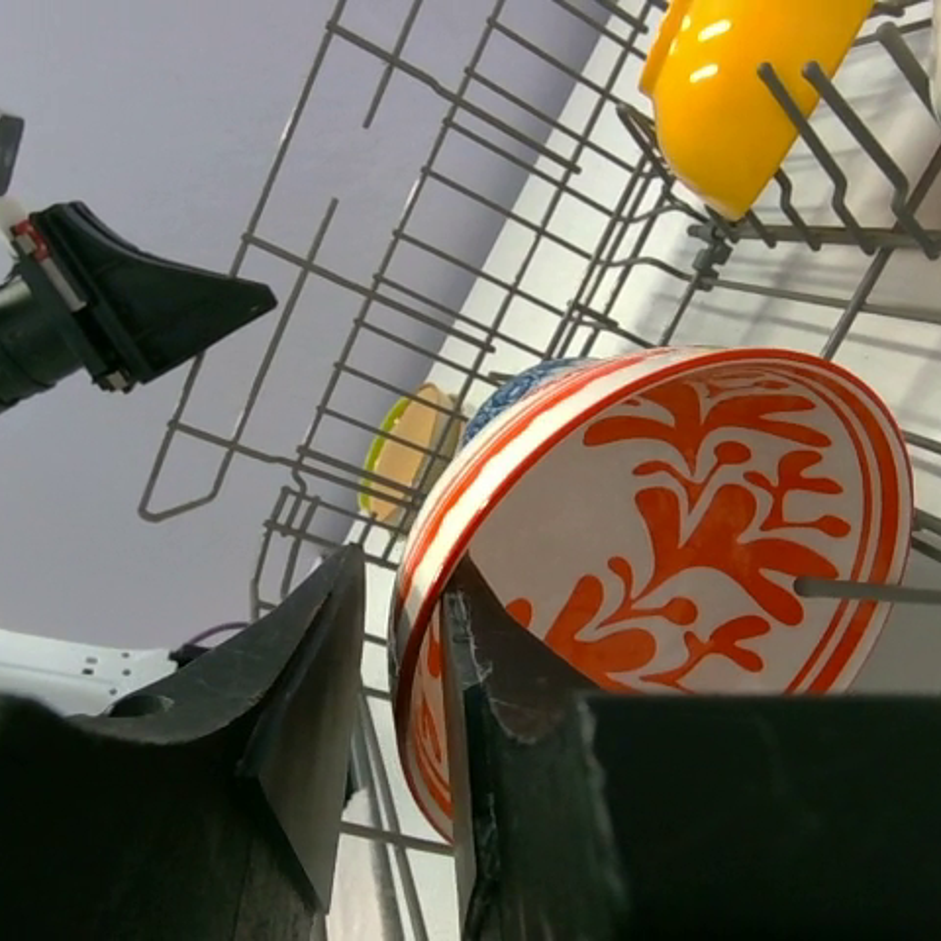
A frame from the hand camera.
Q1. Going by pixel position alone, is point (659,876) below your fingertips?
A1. Yes.

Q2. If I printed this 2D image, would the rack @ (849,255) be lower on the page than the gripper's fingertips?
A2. No.

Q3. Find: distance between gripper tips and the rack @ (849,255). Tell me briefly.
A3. 25.8 cm away.

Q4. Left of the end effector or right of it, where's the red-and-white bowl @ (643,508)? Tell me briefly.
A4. Right, no doubt.

